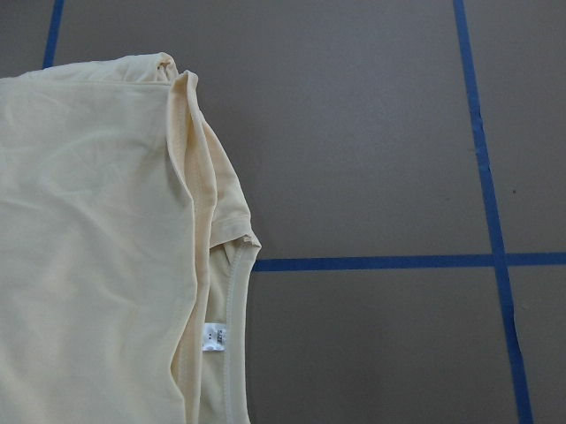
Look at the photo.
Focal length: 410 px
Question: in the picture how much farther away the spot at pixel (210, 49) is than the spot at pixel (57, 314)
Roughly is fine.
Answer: 0.07 meters

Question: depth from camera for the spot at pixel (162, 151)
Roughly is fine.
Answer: 0.36 meters

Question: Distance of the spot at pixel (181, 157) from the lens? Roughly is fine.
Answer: 0.35 meters

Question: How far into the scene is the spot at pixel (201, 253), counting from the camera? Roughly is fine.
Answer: 0.33 meters

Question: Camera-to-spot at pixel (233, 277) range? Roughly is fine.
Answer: 0.33 meters

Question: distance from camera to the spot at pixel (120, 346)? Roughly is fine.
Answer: 0.31 meters

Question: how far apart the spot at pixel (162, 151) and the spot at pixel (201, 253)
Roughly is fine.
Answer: 0.10 meters

